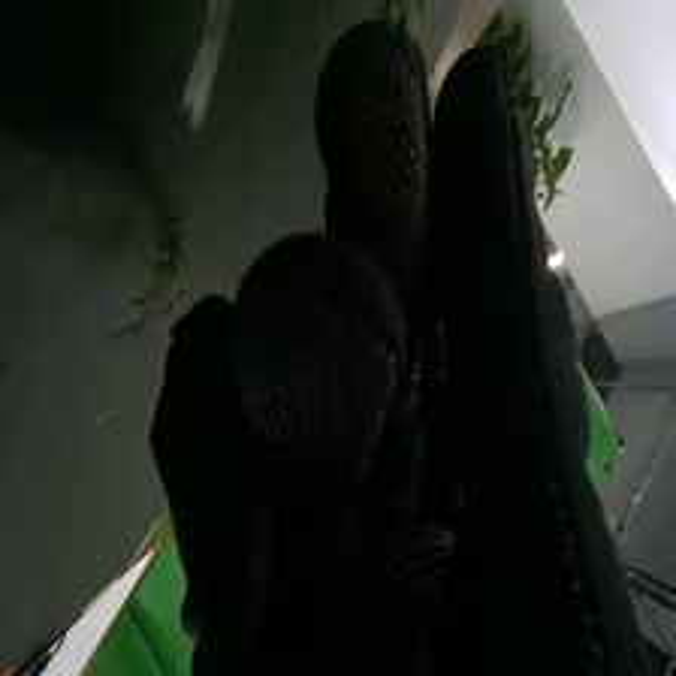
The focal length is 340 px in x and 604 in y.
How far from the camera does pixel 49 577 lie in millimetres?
195

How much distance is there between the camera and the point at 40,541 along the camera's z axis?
17.0cm

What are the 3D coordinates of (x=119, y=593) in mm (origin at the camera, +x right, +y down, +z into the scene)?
(-216, 141, 328)

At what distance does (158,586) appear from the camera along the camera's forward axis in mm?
1353

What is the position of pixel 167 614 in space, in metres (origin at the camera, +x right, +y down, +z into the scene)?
(-0.694, 0.626, 1.350)

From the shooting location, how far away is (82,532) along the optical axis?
0.204m

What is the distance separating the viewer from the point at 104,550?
243mm

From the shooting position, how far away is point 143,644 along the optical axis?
52.37 inches

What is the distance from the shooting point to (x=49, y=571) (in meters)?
0.192

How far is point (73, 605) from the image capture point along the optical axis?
24.4cm

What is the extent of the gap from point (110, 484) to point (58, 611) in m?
0.073

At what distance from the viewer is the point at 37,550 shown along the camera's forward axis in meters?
0.172

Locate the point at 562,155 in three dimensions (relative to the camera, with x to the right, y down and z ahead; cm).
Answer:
(181.6, -83.2, 277.2)
